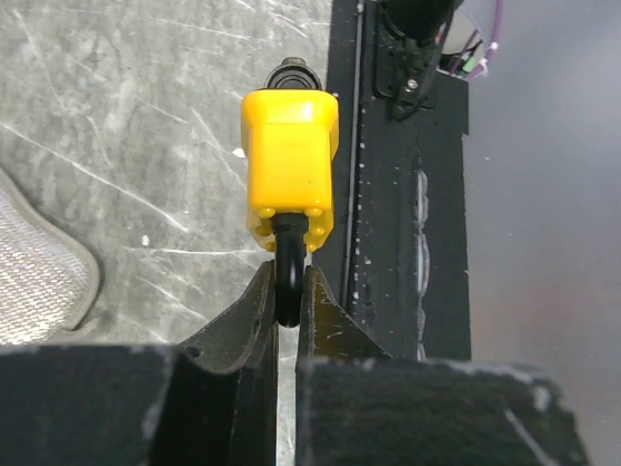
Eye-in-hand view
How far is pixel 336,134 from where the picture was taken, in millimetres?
~128 mm
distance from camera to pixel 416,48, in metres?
~0.444 m
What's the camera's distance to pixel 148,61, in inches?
~14.5 in
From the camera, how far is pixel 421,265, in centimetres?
~40.1 cm
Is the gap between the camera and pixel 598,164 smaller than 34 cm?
No
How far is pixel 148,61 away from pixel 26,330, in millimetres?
~230 mm
